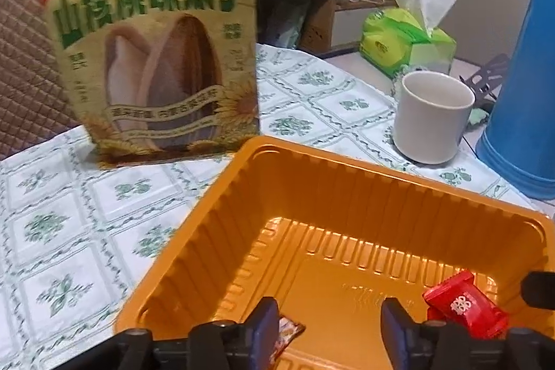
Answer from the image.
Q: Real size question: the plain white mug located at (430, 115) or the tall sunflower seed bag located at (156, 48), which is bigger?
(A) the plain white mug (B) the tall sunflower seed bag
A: B
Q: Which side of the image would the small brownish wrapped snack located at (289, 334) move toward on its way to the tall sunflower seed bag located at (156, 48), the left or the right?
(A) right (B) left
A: B
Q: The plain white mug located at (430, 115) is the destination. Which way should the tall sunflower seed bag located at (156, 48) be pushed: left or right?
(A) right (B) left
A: A
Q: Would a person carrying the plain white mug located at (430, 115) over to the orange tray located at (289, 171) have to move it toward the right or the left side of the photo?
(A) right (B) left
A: B
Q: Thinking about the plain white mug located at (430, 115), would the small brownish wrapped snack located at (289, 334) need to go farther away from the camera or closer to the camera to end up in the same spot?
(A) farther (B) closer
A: A
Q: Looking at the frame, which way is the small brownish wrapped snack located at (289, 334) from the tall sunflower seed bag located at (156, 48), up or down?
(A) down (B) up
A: A
